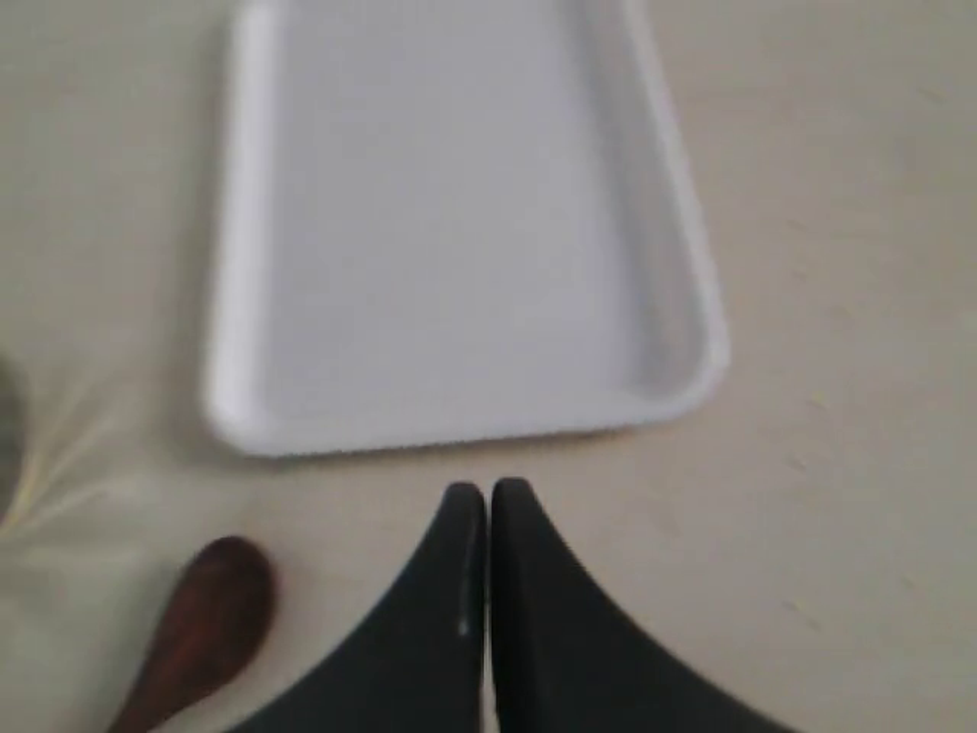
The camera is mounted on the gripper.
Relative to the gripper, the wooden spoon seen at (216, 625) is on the left.
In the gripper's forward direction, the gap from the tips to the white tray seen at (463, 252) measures one hundred ninety-five millimetres.
